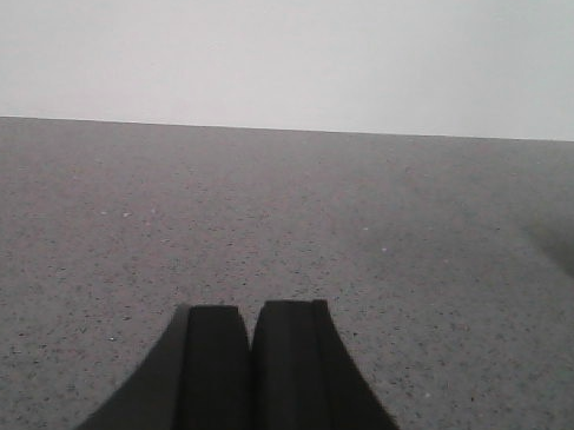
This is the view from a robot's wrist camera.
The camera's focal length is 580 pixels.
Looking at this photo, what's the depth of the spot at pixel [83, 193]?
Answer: 0.468 metres
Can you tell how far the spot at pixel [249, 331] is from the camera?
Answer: 0.318 metres
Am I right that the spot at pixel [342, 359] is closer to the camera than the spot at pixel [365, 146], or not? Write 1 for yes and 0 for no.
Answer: 1
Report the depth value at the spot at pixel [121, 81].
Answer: 0.659 metres
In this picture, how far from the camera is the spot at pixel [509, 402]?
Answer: 0.286 metres
